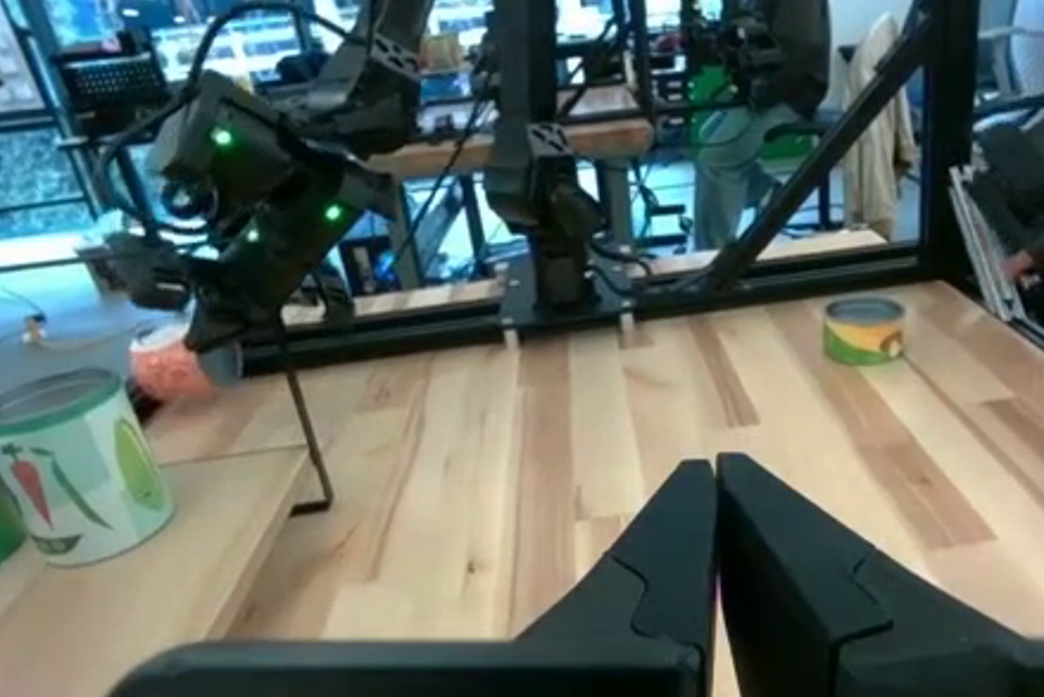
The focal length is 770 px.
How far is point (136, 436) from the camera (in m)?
0.388
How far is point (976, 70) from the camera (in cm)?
67.4
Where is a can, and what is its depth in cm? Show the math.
Pixel: (63, 434)
Opposite edges: (39, 381), (111, 554)
Size in the image = √((111 − 39)² + (554 − 381)²) = 187 px
Physical size ≈ 9.5 cm
Depth = focal length × physical size ÷ size in the image = 770 × 9.5 ÷ 187 = 39.1 cm
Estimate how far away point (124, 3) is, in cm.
333.0
